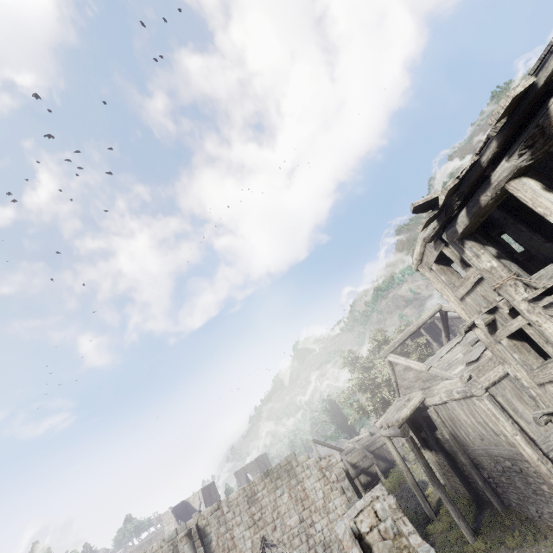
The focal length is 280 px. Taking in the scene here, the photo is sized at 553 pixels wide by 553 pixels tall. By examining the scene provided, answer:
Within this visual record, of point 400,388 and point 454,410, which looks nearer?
point 454,410

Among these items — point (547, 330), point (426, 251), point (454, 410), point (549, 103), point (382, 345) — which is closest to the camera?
point (549, 103)

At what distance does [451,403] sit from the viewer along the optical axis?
42.9 ft

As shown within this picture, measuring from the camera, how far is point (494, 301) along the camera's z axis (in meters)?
7.59

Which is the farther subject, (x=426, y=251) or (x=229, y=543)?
(x=229, y=543)

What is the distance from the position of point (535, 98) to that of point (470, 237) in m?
3.61

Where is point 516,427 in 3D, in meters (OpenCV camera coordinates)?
(8.87, 5.58, 10.23)

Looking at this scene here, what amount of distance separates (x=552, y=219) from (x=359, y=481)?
2994 cm

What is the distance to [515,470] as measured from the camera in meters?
10.9

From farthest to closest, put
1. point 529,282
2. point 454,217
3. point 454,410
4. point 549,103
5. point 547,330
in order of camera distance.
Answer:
point 454,410 → point 454,217 → point 529,282 → point 547,330 → point 549,103

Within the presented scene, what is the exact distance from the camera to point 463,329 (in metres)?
8.80

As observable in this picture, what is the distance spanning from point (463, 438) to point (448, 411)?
137 cm

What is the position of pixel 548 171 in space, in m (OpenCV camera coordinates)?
(6.81, -2.63, 6.93)

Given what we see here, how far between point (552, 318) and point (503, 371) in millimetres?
6504

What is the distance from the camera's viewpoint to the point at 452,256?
8.27 meters

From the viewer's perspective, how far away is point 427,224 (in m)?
7.28

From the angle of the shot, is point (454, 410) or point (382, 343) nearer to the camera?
point (454, 410)

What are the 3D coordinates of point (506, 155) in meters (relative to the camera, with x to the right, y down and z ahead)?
(4.67, -2.46, 5.61)

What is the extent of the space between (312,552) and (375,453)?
1625 centimetres

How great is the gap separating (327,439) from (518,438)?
4204 centimetres

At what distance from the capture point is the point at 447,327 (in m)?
18.1

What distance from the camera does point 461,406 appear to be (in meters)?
12.4

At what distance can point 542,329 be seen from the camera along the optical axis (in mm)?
6527
